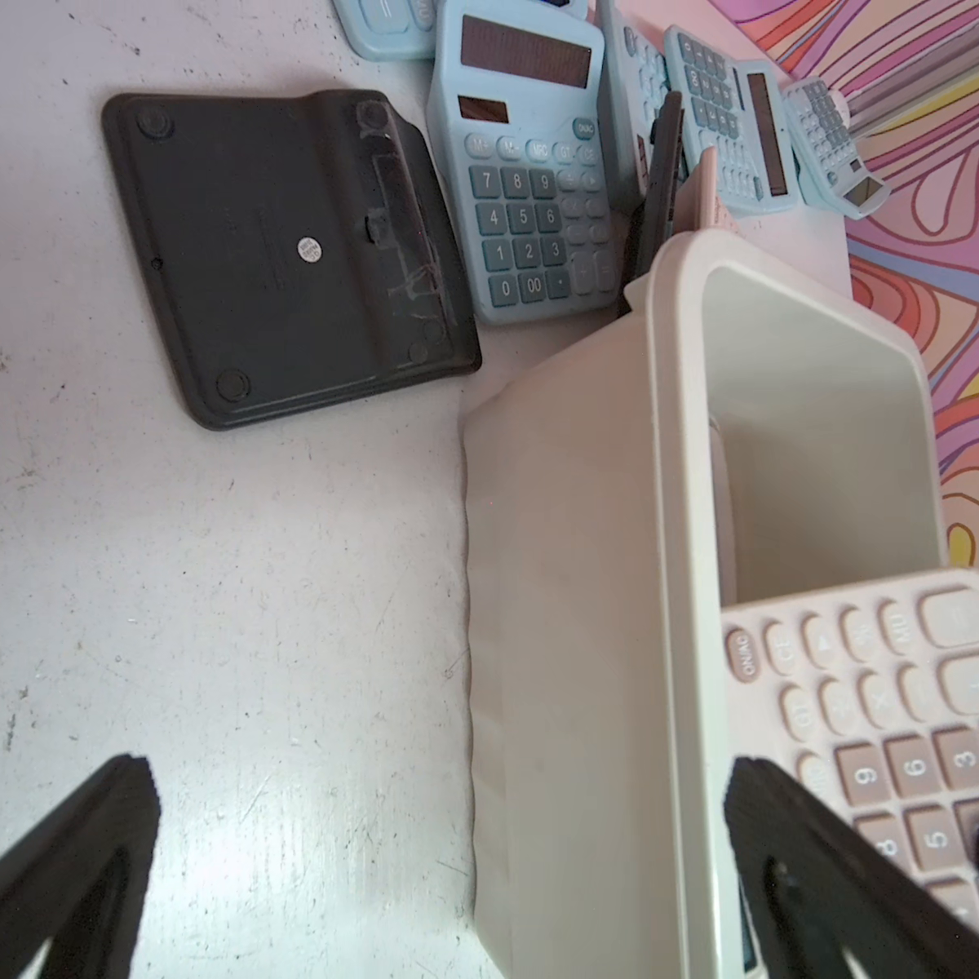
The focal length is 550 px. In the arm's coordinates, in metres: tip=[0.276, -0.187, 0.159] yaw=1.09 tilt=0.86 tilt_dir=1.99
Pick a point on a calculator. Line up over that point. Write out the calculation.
Calculator: at (518, 66)
Spot straight below the gripper: (246, 676)
Gap right in the image ≈ 0.107 m
Gap up in the image ≈ 0.285 m
Image right, in the arm's axes = (cos(yaw), sin(yaw)) = (cos(1.09), sin(1.09)) = (0.462, 0.887)
Image up, in the arm's axes = (-sin(yaw), cos(yaw)) = (-0.887, 0.462)
Move = gap right · image right + gap up · image up = 0.107 · (0.462, 0.887) + 0.285 · (-0.887, 0.462) = (-0.203, 0.227) m
Target = tip + move = (0.276, -0.187) + (-0.203, 0.227) = (0.073, 0.040) m
Distance to move = √((-0.203)² + 0.227²) = 0.305 m
Lined up to begin with (within 0.02 m)? 0.305 ≥ 0.02, so no
